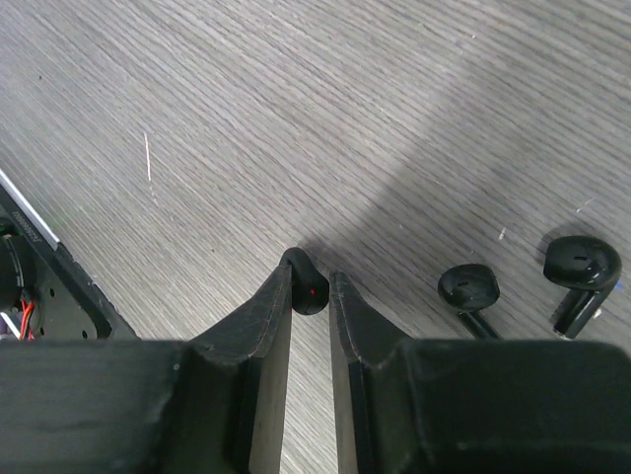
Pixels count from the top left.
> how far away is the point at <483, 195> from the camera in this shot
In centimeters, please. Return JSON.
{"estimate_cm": 12.0}
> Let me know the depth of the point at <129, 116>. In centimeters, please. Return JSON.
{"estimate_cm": 19.7}
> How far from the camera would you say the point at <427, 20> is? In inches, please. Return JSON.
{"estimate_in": 4.7}
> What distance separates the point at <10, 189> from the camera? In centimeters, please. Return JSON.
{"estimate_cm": 27.6}
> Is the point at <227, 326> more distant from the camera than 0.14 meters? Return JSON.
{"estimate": false}
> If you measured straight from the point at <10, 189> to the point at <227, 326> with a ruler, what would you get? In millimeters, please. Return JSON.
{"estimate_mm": 279}
